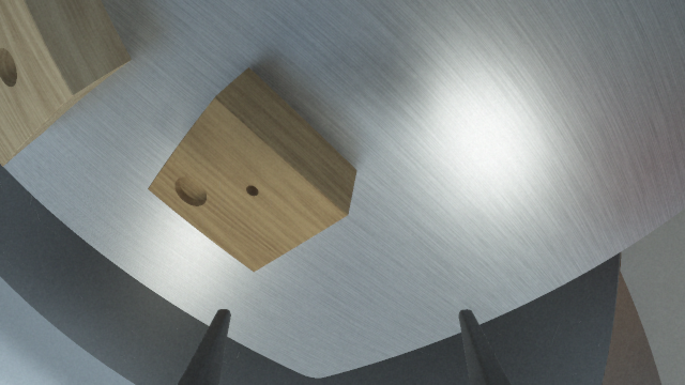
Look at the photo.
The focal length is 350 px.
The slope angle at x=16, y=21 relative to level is 0°.
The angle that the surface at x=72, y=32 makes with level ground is 90°.
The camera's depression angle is 51°.
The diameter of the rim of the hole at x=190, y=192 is 0.018m.
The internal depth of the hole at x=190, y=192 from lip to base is 0.005m.
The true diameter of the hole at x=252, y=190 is 0.006m.
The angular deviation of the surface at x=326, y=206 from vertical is 89°.
